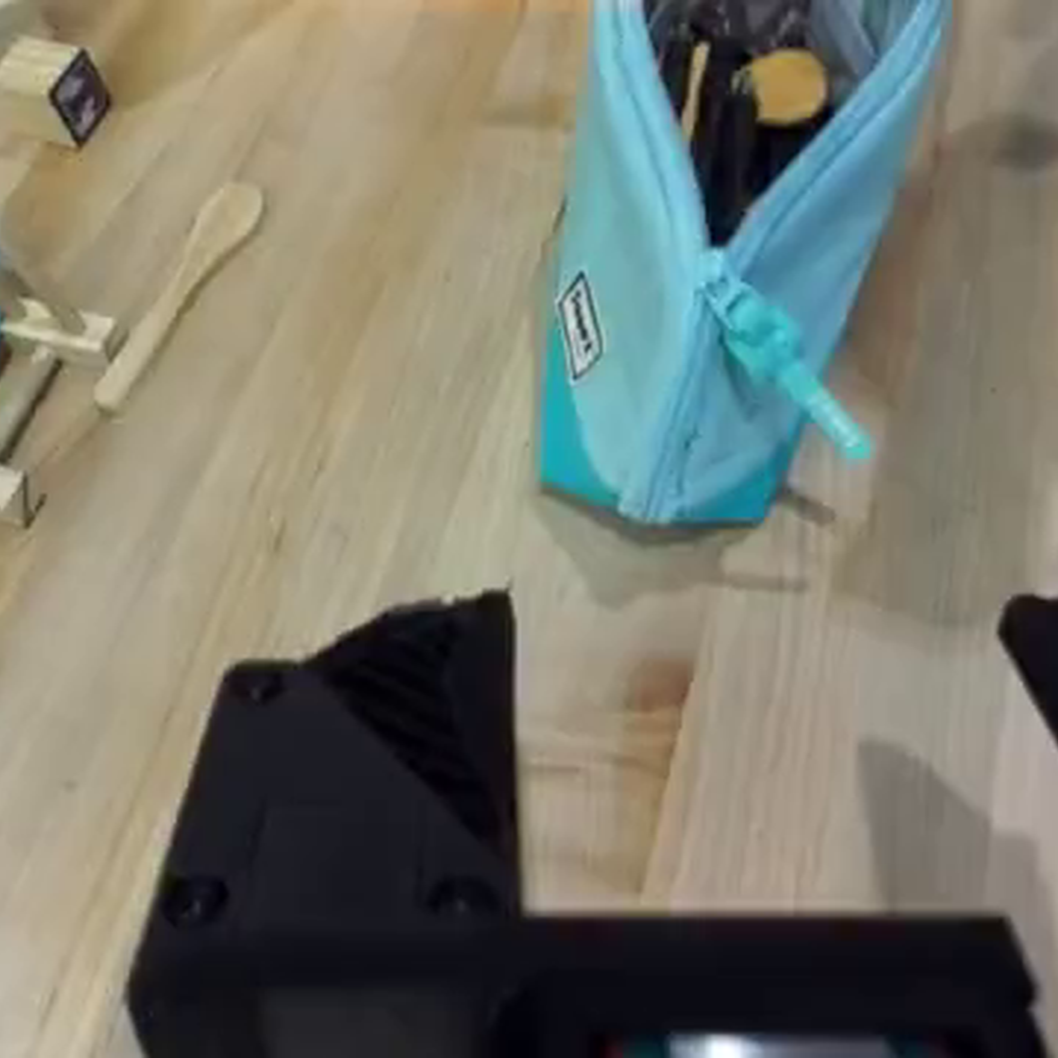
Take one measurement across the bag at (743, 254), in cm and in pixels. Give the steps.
Real span ≈ 9.7 cm
Edge pixels: (561, 229), (864, 271)
Apparent span = sqrt((864 - 561)^2 + (271 - 229)^2) = 306 px
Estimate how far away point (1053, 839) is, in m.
0.30
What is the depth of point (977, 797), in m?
0.31
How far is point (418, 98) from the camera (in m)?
0.45
